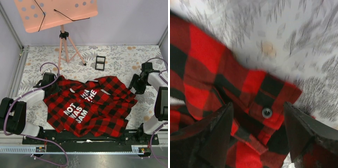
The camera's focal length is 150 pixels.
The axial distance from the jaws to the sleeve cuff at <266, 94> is 1.7 centimeters.
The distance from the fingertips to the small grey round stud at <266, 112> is 2.9 centimeters.
